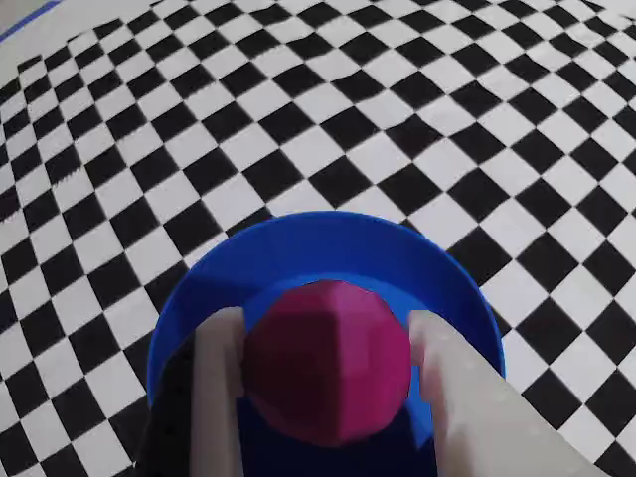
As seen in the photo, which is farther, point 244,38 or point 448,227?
point 244,38

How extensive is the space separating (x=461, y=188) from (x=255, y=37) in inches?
5.73

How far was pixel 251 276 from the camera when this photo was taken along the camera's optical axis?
0.608 feet

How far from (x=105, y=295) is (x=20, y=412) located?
2.71 inches

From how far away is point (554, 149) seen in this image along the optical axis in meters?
0.23

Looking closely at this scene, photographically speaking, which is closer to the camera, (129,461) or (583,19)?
(129,461)

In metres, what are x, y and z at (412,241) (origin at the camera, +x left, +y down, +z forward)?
(-0.017, 0.002, 0.165)

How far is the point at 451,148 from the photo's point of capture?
233 millimetres

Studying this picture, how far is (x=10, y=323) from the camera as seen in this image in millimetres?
194

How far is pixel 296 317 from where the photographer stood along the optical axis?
115 mm

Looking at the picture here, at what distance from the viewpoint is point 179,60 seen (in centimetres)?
27.4

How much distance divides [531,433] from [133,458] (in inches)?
5.86

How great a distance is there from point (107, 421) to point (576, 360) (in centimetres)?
17.6

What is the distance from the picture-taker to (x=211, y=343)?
0.354 ft

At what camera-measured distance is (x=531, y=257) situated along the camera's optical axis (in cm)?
20.4

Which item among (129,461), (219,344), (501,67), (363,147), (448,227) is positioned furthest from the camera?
(501,67)

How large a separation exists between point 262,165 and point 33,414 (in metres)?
0.15

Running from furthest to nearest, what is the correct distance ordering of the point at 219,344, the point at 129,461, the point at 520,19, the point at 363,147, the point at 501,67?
the point at 520,19
the point at 501,67
the point at 363,147
the point at 129,461
the point at 219,344

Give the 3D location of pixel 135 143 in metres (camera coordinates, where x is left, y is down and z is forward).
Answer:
(0.108, -0.044, 0.243)

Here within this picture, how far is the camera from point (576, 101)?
24.8cm

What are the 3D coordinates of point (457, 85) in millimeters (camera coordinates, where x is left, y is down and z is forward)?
(-49, -72, 254)

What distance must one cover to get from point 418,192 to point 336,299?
0.376ft

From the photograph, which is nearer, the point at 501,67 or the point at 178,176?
the point at 178,176
